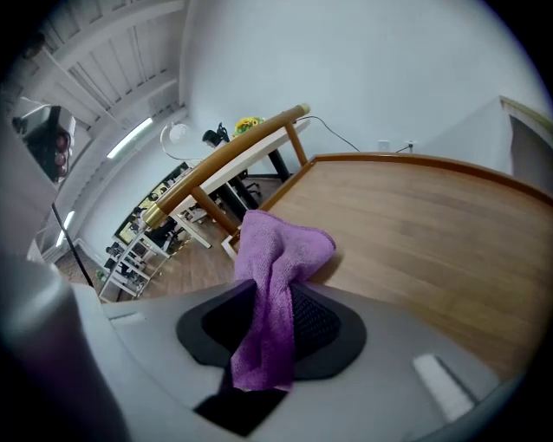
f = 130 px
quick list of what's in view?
cloth, gripper, wooden surface, wooden rail, shelving, ceiling lights
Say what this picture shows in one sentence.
A gripper holds a purple cloth by a wooden surface with a raised rail, in a white-walled room.
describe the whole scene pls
A fisheye wrist view shows a dark-tipped gripper holding a purple cloth near a brown wooden surface with a round wooden rail along one side. Behind it is a workspace with a wood-look floor, white shelving and cluttered equipment. The walls are white, and strip lights hang under a white beamed ceiling.
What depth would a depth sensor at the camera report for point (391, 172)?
152 mm
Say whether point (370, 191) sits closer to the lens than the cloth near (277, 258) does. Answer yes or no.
no
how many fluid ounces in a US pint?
16 US fluid ounces
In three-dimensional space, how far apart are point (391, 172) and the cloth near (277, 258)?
206 mm
